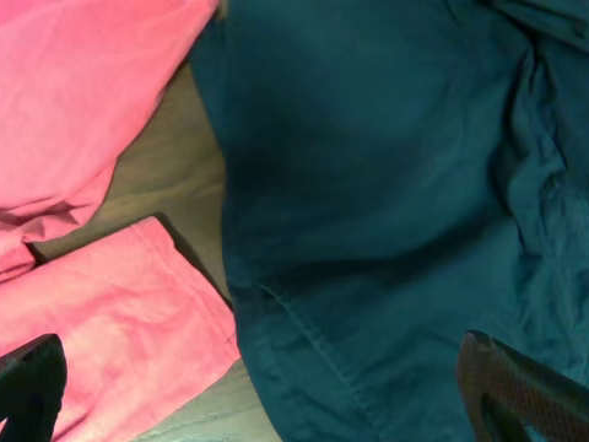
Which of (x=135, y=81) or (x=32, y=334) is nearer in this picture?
(x=32, y=334)

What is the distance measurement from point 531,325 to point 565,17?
0.782 ft

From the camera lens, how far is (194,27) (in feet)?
1.11

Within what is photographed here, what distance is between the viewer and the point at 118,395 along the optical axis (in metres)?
0.27

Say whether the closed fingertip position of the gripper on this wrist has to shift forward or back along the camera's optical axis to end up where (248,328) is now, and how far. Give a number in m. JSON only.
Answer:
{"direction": "forward", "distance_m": 0.166}

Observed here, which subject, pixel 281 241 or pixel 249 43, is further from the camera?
pixel 249 43

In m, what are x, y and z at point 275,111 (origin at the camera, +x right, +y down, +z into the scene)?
(-0.016, -0.090, 0.327)

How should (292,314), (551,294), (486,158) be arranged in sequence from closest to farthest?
1. (292,314)
2. (551,294)
3. (486,158)

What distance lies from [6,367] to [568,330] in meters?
0.32

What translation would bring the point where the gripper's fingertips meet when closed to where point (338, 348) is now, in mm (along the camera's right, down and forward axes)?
(36, 46, 162)

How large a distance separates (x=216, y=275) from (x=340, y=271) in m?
0.09

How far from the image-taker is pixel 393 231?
0.30 m

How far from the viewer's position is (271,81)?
333mm

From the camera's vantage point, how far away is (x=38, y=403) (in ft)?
0.26

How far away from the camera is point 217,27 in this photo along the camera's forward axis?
35.2cm

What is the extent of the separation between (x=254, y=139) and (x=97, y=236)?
0.14 meters

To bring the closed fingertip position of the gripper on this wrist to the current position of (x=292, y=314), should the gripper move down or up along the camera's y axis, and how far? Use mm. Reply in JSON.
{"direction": "down", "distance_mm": 26}

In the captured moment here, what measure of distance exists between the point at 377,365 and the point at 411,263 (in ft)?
0.24

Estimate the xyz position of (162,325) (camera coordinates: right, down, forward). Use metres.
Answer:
(-0.096, 0.076, 0.282)

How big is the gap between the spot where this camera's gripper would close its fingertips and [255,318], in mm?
171

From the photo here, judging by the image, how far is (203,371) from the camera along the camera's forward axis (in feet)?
0.91

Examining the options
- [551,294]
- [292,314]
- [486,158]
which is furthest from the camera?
[486,158]

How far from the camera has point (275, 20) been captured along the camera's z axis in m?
0.35

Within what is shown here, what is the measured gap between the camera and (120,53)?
1.035ft

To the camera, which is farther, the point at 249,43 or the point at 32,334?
the point at 249,43

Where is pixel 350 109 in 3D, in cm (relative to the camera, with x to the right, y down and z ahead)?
(4.4, -9.0, 32.8)

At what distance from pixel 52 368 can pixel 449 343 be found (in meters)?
0.24
